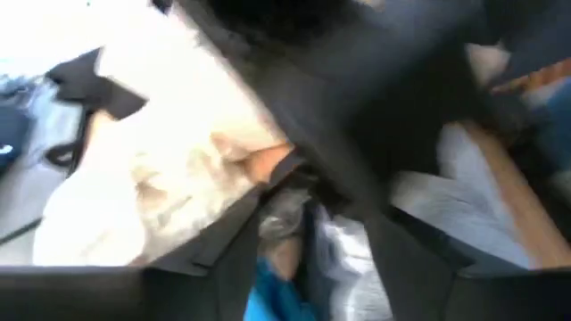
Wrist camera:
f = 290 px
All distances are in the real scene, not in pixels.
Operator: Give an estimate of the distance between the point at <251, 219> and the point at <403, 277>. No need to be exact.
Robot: around 2 inches
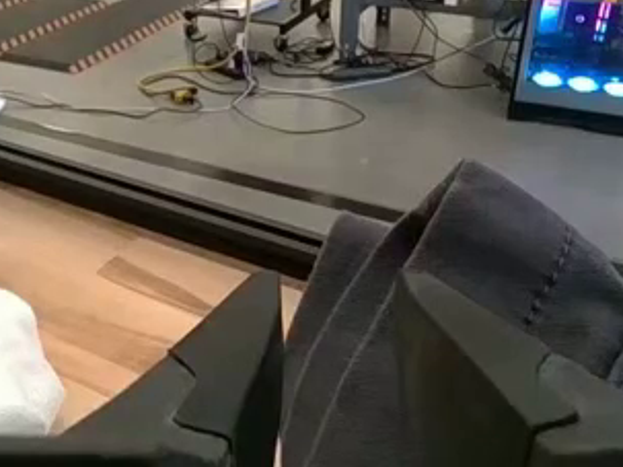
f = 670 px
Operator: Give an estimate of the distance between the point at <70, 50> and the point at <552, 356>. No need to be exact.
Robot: around 132 inches
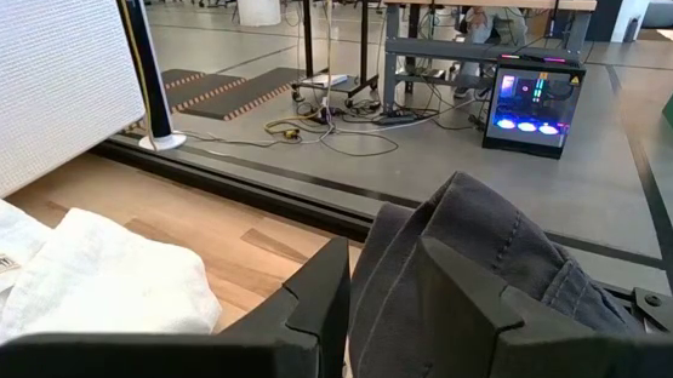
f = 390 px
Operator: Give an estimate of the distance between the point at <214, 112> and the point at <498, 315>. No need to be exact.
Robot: around 130 inches
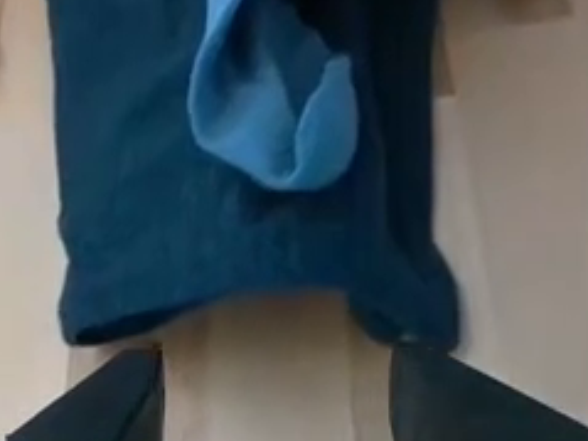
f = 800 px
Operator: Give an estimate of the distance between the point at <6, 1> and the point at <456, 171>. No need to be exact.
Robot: around 8 inches
